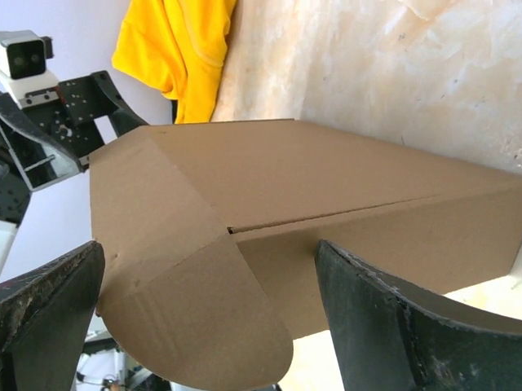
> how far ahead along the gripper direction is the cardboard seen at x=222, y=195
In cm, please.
Around 2.8 centimeters
